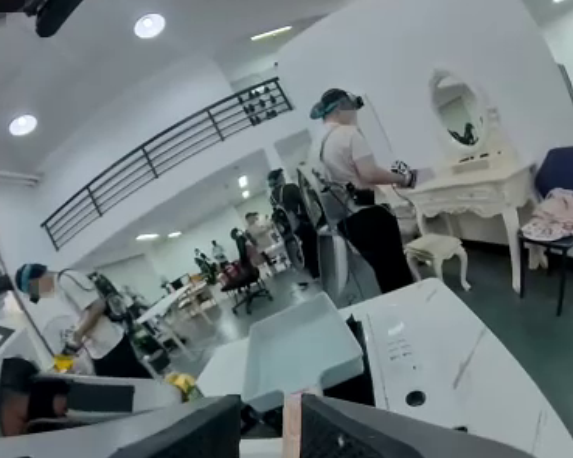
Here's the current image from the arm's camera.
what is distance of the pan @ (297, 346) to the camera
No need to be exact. 0.4 m
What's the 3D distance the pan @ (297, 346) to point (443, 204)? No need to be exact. 1.9 m
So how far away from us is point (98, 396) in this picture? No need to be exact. 0.1 m
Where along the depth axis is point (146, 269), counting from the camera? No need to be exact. 5.4 m
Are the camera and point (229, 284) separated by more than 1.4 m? yes
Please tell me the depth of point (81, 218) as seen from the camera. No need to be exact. 4.0 m
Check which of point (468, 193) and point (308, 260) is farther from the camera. point (308, 260)
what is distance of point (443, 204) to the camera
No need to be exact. 1.7 m
